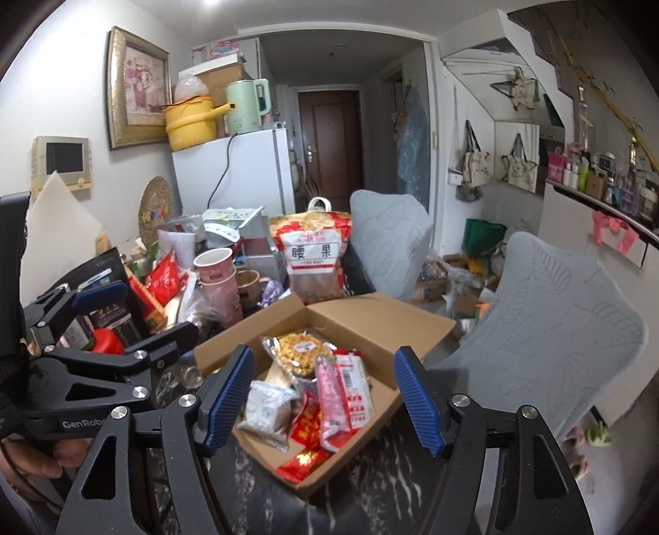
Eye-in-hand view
**Question:** Figure out whether the spot at x=456, y=281 or the spot at x=361, y=276 is nearer the camera.
**Answer:** the spot at x=361, y=276

**Question:** Figure out whether the spot at x=311, y=169 or the spot at x=216, y=75 is nearer the camera.
**Answer:** the spot at x=216, y=75

**Question:** Figure out whether the spot at x=332, y=112 or the spot at x=374, y=269 is nearer the camera.
**Answer:** the spot at x=374, y=269

**Question:** Find the depth of the spot at x=411, y=192.
**Answer:** approximately 1.96 metres

**Question:** How far would I have to move to get from the spot at x=456, y=281 to the spot at x=411, y=192 in a straight line?
**Answer:** approximately 0.83 metres

